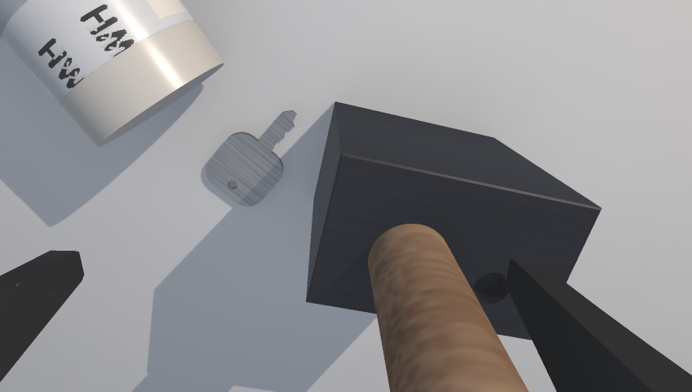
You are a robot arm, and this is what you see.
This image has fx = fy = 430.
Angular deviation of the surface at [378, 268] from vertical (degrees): 0
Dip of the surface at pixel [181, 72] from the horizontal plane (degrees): 44
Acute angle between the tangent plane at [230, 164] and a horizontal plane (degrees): 0
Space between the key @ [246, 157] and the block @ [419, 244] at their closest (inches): 0.5
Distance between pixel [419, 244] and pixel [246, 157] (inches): 3.8
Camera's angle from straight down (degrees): 21
